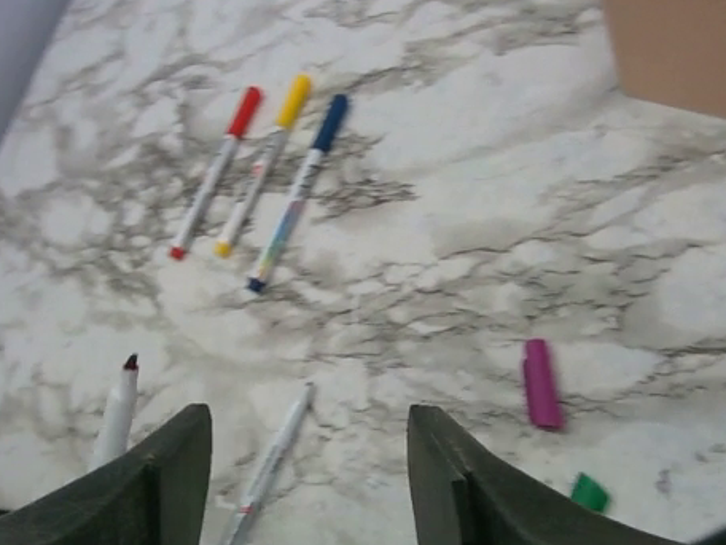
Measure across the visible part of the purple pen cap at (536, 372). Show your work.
True span ≈ 4.1 cm
Opposite edges: (530, 340), (548, 427)
Apparent span = √((548 - 530)² + (427 - 340)²) = 89 px
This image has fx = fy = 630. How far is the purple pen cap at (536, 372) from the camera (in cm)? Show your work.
Depth = focal length · true span / apparent span = 630 · 4.1 / 89 = 29.0 cm
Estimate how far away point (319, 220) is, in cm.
39.8
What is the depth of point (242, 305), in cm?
40.8
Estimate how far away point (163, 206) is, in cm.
49.2
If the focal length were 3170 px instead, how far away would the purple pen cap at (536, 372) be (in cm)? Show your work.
Depth = focal length · true span / apparent span = 3170 · 4.1 / 89 = 146.0 cm
